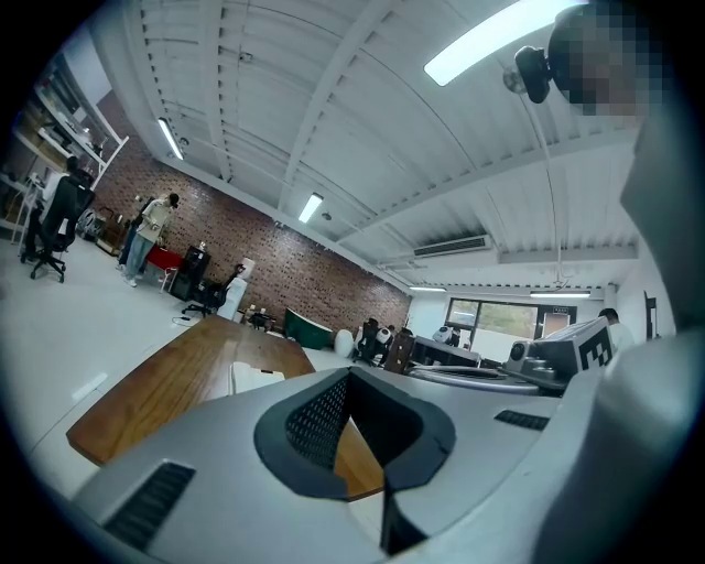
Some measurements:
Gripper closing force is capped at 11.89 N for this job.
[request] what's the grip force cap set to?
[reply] 11.89 N
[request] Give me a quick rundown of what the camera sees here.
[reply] It's a fisheye view of a workshop or office-like room with a white ribbed ceiling, strip lights and a brick wall. A grey device with a dark-rimmed opening fills the foreground, with a wooden tabletop just beyond it. People, office chairs and assorted equipment are further back, and there are windows on the right.
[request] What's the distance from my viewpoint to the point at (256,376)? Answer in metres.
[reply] Approximately 0.34m.
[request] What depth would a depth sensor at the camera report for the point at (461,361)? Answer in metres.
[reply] Approximately 1.37m.
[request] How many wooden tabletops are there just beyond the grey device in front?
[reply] There is one wooden tabletop.
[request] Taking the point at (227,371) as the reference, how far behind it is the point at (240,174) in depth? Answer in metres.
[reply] Approximately 2.17m.
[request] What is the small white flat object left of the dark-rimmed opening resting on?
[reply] The wooden tabletop
